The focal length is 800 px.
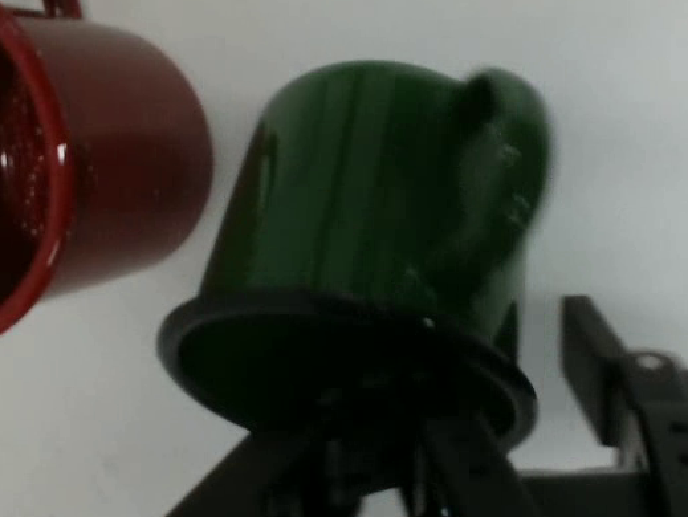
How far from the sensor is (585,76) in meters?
0.230

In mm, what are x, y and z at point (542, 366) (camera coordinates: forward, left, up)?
(247, -62, -33)

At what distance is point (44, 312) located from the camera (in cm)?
29.6

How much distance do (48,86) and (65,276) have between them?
47mm

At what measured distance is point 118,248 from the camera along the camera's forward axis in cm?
22.4

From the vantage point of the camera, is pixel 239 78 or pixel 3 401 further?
pixel 3 401

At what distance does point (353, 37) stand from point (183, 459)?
6.21 inches

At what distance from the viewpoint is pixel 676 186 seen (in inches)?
8.95

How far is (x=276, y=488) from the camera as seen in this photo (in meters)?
0.119

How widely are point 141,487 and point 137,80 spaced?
5.90 inches

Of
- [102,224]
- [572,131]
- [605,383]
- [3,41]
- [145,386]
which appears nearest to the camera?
[605,383]

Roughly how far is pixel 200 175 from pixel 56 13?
0.067 metres

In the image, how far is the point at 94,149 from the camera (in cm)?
19.9

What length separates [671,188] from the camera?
0.228 metres

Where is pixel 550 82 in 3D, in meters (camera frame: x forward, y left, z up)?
(0.233, -0.061, 0.052)

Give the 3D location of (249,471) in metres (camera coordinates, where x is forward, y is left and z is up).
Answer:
(0.122, 0.014, -0.032)

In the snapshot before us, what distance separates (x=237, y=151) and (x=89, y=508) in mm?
146

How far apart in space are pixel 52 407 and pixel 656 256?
217mm

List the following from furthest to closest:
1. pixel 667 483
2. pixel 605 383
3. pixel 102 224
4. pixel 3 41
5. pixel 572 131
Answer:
pixel 572 131 > pixel 102 224 > pixel 3 41 > pixel 605 383 > pixel 667 483

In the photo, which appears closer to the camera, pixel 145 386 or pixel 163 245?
pixel 163 245

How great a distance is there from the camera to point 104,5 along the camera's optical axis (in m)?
0.272

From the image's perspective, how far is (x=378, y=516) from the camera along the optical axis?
0.273m

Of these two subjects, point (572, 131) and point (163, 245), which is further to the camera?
point (163, 245)
